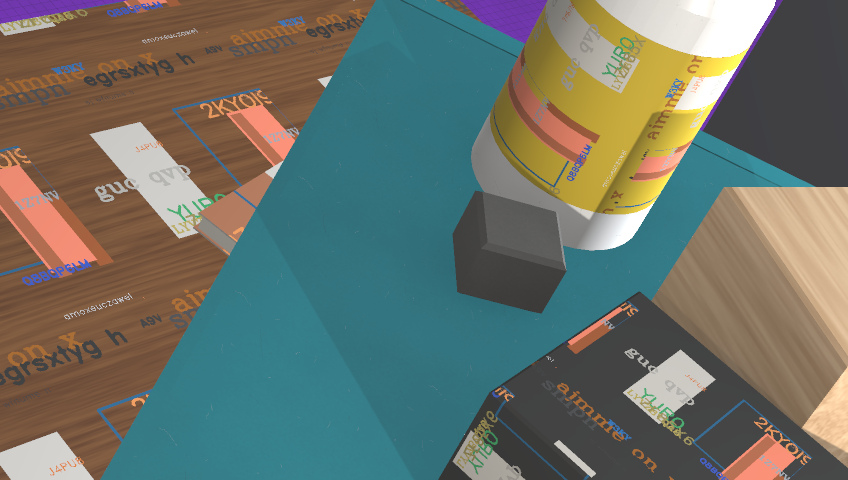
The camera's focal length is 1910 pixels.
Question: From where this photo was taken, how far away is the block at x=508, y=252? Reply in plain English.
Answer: It's about 52.1 centimeters away.

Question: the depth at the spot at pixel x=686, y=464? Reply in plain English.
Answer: The depth is 45.1 centimeters.

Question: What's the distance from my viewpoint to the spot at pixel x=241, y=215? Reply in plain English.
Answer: It's roughly 101.3 centimeters from the lens.

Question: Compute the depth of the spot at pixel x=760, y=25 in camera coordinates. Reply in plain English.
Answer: 52.9 centimeters, roughly.

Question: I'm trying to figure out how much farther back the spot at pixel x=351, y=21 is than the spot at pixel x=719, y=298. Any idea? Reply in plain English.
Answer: 70.3 centimeters.

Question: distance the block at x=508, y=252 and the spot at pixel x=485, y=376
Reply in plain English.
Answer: Best guess: 3.5 centimeters.

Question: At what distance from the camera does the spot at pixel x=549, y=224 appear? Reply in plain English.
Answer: Maybe 53.6 centimeters.

